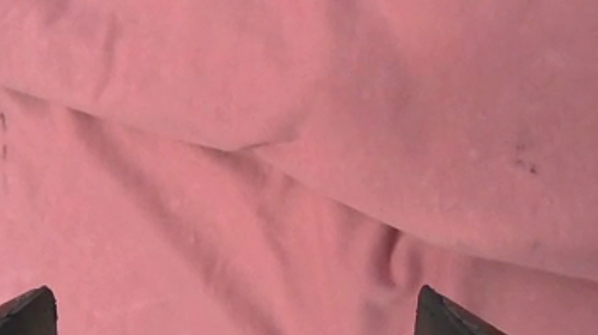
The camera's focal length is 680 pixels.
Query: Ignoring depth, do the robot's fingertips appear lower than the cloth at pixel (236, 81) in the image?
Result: Yes.
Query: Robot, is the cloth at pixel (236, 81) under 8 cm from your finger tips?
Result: No.
